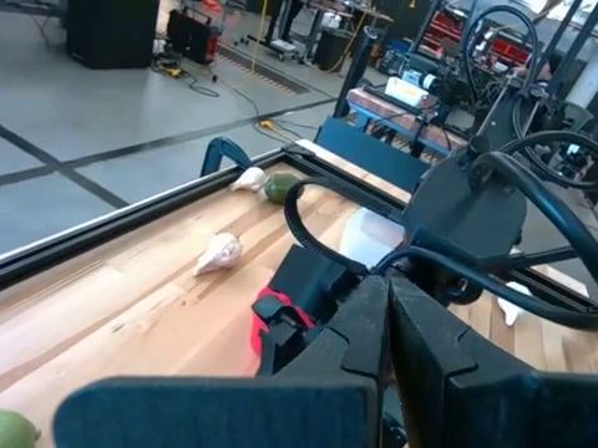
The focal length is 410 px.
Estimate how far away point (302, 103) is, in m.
4.45
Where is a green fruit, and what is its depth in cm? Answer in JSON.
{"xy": [279, 182], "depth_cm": 70.3}
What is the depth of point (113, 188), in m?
2.02
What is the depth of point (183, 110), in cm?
314.5
